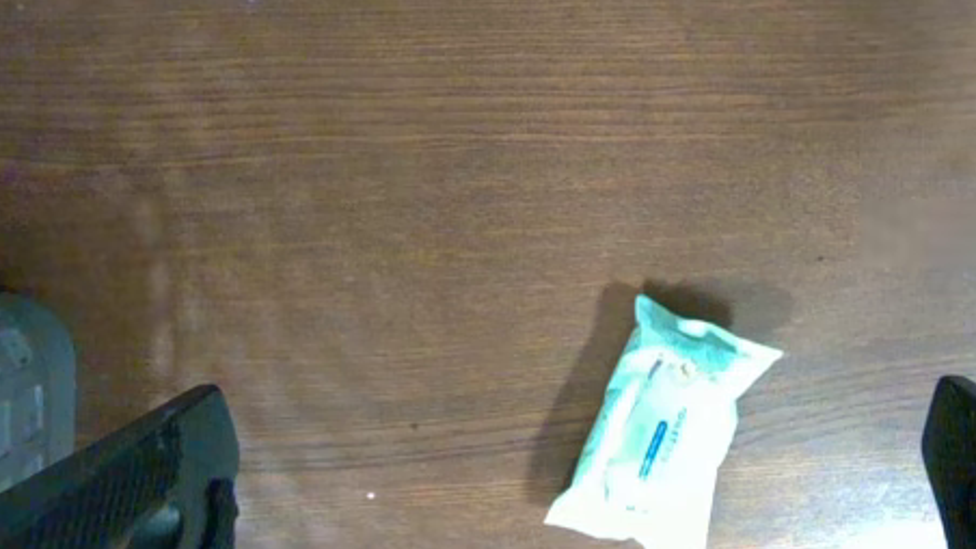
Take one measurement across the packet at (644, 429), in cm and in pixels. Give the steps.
Actual size ≈ 6.3 cm
Opposite edges: (601, 412), (719, 460)
Apparent size = √((719 − 601)² + (460 − 412)²) = 127 px
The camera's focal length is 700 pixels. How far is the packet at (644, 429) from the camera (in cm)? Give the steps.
Distance = focal length × actual size / apparent size = 700 × 6.3 / 127 = 34.7 cm
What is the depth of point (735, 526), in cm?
38.3
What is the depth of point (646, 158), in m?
0.375
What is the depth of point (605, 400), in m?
0.361
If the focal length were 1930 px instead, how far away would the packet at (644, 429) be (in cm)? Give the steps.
Distance = focal length × actual size / apparent size = 1930 × 6.3 / 127 = 95.7 cm
